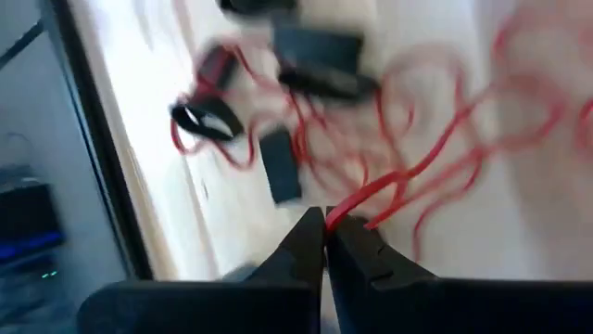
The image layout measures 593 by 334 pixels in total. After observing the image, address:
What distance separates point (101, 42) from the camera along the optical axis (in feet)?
0.912

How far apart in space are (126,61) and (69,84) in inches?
2.69

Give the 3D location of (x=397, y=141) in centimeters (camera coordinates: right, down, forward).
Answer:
(5.6, -1.6, 17.0)

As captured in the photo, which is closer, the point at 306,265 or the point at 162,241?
the point at 306,265

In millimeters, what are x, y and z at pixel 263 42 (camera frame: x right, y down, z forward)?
(-23, -84, 198)

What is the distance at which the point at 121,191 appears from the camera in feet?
0.981

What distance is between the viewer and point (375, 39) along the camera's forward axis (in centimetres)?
16.5

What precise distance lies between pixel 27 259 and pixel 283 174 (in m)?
2.987

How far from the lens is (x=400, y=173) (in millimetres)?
173

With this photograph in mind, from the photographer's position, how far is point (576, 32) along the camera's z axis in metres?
0.127

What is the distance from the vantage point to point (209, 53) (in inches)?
8.11

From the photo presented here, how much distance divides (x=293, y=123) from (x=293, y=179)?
3.8 centimetres

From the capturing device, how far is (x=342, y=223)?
0.295 feet

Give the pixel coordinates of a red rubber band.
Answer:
(372, 193)

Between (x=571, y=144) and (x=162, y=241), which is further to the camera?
(x=162, y=241)

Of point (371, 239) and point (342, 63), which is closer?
point (371, 239)

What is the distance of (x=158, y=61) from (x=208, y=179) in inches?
4.19

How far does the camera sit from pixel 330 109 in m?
0.184
